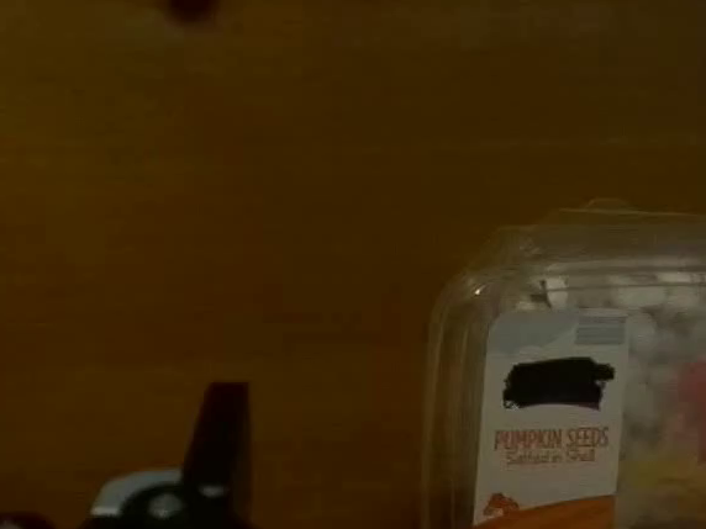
(1) How far back is point (532, 22) relative to point (484, 461), as seen by the camera (centimetres)?
Solution: 5.7
(2) For the log: distance between the tabletop seen at (272, 132) and point (435, 184) (centimetres)?
Solution: 6.6
